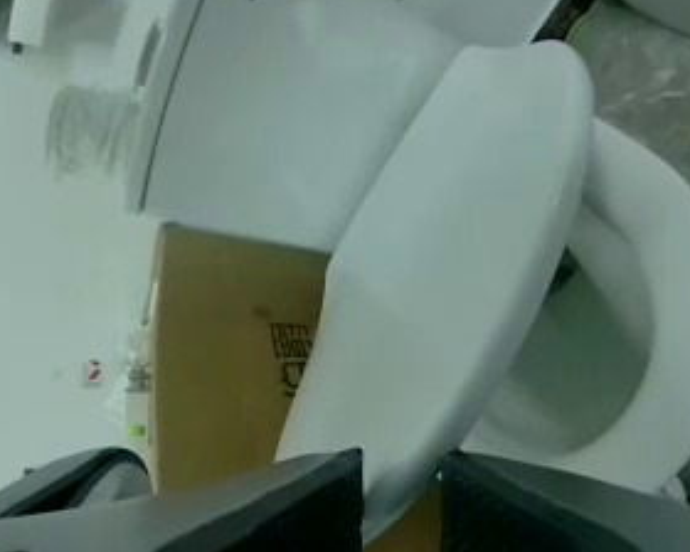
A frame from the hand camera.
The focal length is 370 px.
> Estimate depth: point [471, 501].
0.082 m
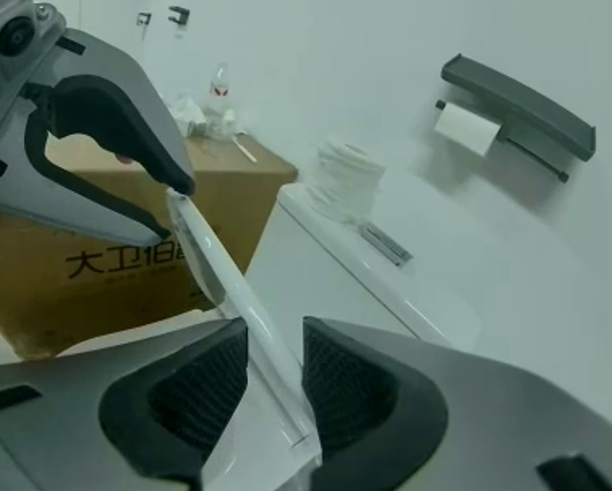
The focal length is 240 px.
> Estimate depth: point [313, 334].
0.110 m
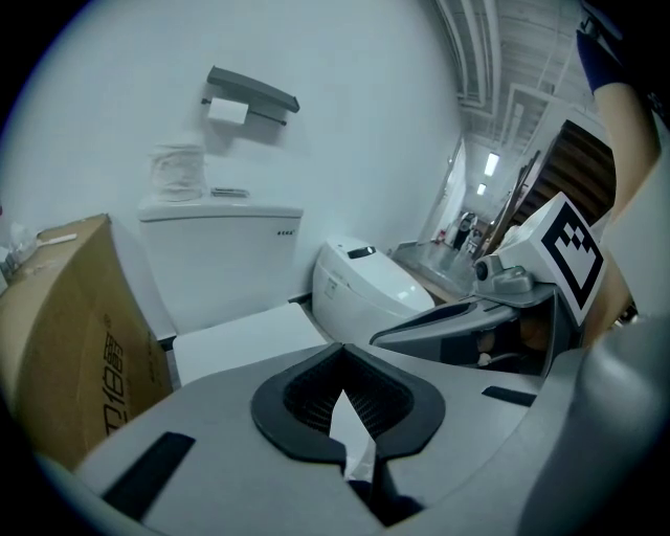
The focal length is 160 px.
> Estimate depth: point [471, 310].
0.093 m
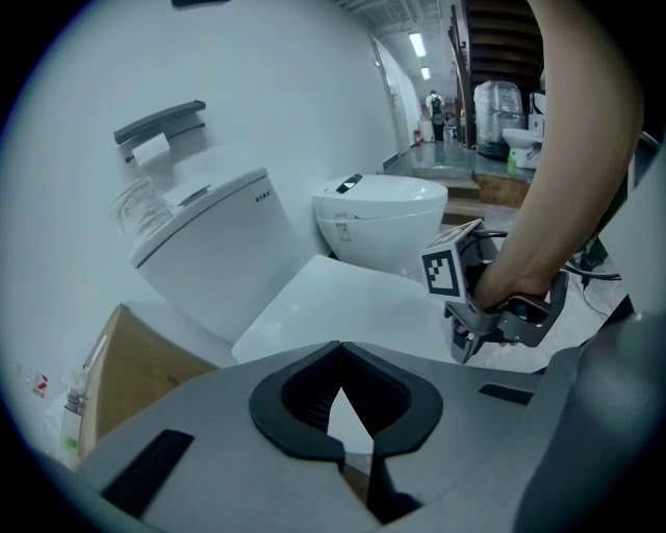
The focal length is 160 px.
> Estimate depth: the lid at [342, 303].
0.340 m
